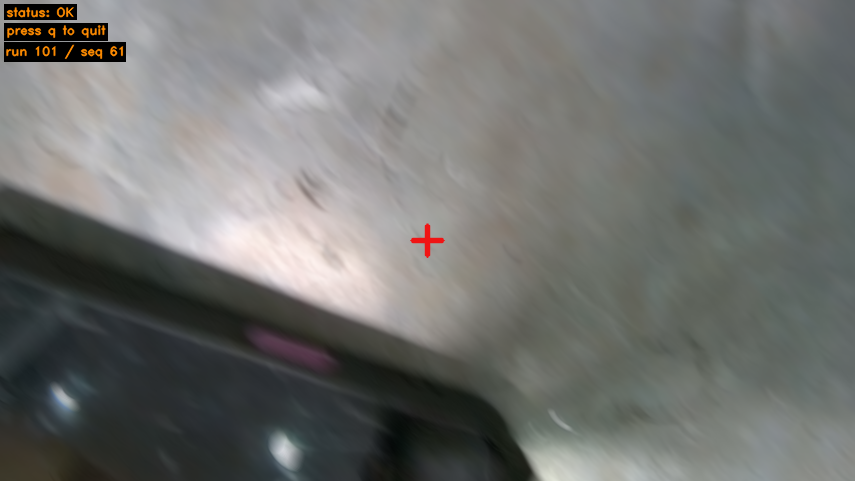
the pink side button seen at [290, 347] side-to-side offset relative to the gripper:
left: 3.2 cm
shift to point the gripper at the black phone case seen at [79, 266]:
left: 7.7 cm, then up: 3.9 cm
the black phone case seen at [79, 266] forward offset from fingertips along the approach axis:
1.7 cm
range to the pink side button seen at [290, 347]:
9.1 cm
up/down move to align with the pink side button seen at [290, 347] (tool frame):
up: 2.5 cm
